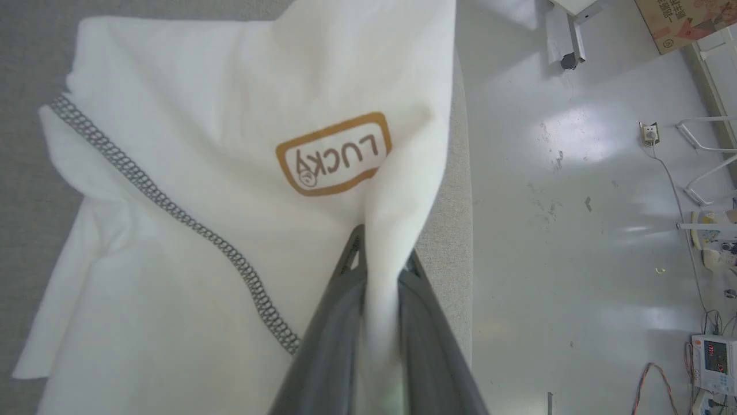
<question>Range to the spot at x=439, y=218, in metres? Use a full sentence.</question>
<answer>The spot at x=439, y=218 sits 0.243 metres from the camera.</answer>
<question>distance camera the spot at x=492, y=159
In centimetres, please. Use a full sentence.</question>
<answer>The z-distance from the camera to the spot at x=492, y=159 is 83.0 centimetres.</answer>
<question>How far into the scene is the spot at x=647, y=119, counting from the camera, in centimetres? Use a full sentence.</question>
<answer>The depth of the spot at x=647, y=119 is 138.2 centimetres.</answer>
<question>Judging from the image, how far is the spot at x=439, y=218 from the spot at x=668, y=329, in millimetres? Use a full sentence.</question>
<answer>Between the spot at x=439, y=218 and the spot at x=668, y=329, the distance is 1673 millimetres.</answer>
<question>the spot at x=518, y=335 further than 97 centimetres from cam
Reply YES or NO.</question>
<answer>NO.</answer>
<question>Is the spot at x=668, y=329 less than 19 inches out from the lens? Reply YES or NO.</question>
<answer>NO.</answer>
